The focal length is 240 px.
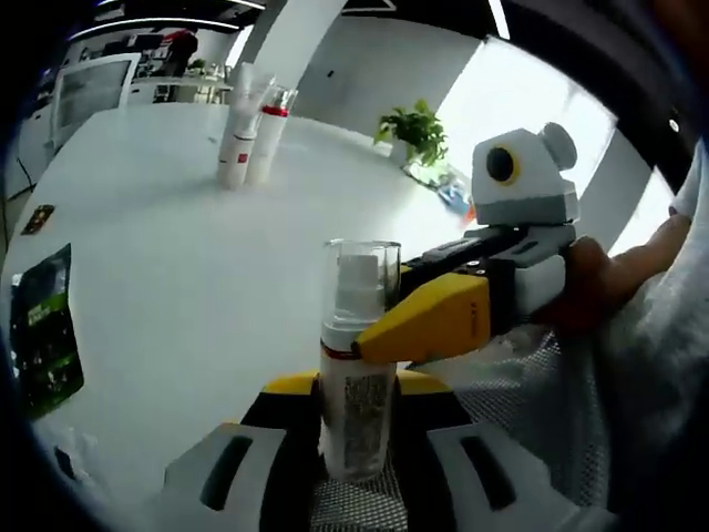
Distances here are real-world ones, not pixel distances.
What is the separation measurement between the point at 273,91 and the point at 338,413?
1.229 feet

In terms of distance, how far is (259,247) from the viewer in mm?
245

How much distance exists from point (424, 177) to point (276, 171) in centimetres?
81.1

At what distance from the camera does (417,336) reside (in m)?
0.069

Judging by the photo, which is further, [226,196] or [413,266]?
[226,196]

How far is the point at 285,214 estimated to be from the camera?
315 millimetres

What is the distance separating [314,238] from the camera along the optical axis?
0.304m

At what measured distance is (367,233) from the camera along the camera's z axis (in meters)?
0.383

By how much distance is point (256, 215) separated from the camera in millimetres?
283

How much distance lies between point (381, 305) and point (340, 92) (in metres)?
3.279

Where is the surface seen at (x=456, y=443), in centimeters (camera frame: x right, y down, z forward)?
(2.8, 5.2, 4.9)

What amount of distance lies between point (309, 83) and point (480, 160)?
140.22 inches

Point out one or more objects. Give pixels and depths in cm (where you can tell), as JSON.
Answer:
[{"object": "white pump bottle", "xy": [355, 399], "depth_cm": 7.7}, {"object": "potted plant", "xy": [419, 131], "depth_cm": 96.6}, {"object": "small dark tag", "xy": [39, 218]}, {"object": "white tube", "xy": [235, 140], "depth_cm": 25.3}, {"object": "white table", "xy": [188, 266], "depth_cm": 17.8}, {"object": "red-banded bottle", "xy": [269, 134], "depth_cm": 29.4}]

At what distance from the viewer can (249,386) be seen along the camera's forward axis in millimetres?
137

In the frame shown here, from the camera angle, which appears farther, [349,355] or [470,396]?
[470,396]

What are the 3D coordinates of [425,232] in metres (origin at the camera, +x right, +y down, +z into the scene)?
(0.154, -0.077, 0.525)

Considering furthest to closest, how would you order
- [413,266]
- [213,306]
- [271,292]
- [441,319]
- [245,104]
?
[245,104] > [271,292] > [213,306] > [413,266] > [441,319]

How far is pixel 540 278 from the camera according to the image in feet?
0.239
